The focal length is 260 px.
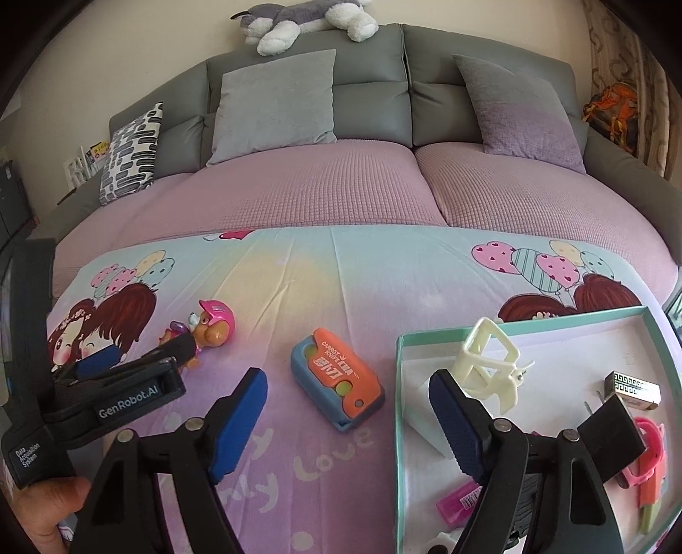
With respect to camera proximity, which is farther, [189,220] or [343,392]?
[189,220]

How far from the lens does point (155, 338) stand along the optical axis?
216 millimetres

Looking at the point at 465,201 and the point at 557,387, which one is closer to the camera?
the point at 557,387

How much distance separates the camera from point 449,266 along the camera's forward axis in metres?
0.25

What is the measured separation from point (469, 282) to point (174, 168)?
3.705 feet

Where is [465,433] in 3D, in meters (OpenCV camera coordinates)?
(0.039, 0.043, 0.072)

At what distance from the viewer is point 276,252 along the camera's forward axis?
291 millimetres

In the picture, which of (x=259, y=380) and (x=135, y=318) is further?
(x=135, y=318)

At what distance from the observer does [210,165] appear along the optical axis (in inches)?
26.00

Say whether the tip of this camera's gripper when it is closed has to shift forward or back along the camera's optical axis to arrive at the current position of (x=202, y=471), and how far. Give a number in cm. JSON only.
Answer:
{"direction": "back", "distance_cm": 7.9}

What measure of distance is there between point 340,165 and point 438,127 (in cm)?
44.5

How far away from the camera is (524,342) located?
16.7cm

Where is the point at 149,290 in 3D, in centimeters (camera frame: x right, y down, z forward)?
(-25.3, -1.4, 26.9)

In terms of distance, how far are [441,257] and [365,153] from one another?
1.453 ft

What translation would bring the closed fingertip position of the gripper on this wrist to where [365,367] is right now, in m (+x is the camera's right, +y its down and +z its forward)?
(0.012, 0.007, 0.038)

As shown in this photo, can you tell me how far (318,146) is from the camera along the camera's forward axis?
2.024 ft

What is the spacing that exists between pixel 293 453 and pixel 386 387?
0.256 ft

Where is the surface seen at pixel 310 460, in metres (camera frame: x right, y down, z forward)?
(-0.022, 0.101, 0.144)

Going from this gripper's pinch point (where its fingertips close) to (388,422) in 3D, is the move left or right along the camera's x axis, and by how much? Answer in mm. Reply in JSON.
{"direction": "right", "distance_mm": 27}

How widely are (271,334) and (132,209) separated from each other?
0.80 meters

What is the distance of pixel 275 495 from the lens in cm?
12.8

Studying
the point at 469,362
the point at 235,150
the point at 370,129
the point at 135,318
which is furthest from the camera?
the point at 370,129

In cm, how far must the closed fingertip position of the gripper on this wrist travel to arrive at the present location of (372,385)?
3.3

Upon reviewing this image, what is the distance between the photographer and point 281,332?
21.4 cm

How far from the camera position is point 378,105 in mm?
668

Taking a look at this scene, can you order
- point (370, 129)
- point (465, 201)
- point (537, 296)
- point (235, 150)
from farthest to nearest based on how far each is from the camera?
point (370, 129) → point (235, 150) → point (465, 201) → point (537, 296)

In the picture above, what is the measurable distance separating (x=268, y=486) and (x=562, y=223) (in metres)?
0.53
